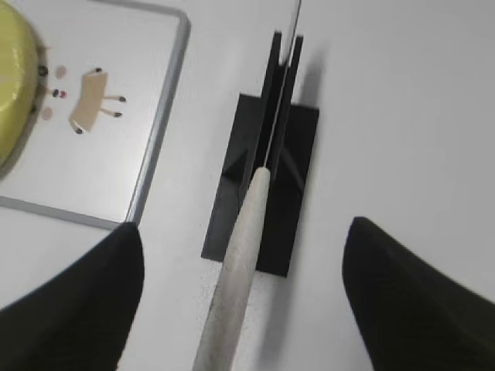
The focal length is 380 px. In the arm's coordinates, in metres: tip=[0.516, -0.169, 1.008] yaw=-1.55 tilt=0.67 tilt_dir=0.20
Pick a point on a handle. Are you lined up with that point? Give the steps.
Handle: pixel (239, 255)
Where the gripper would land if it went straight down: (275, 255)
Error right in the picture ≈ -0.013 m
Error up in the picture ≈ -0.001 m
Picture right, in the arm's axes = (cos(yaw), sin(yaw)) = (cos(-1.55), sin(-1.55)) = (0.021, -1.000)
Picture up, in the arm's axes = (-sin(yaw), cos(yaw)) = (1.000, 0.021)
Move = error right × picture right + error up × picture up = -0.013 × (0.021, -1.000) + (-0.001) × (1.000, 0.021) = (-0.001, 0.013) m
New position = tip + move = (0.516, -0.169) + (-0.001, 0.013) = (0.515, -0.156) m
Distance to move = √((-0.001)² + 0.013²) = 0.013 m
Lined up (within 0.02 m)? 0.013 < 0.02, so yes
